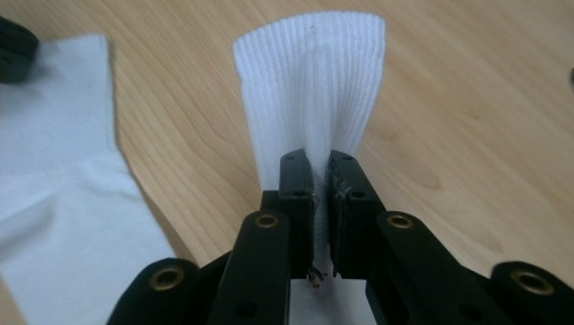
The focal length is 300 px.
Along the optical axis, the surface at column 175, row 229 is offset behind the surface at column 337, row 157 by 77 mm.
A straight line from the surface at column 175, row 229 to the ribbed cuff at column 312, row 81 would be 125 mm long.
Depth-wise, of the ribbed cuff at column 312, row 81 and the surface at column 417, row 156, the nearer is the ribbed cuff at column 312, row 81.
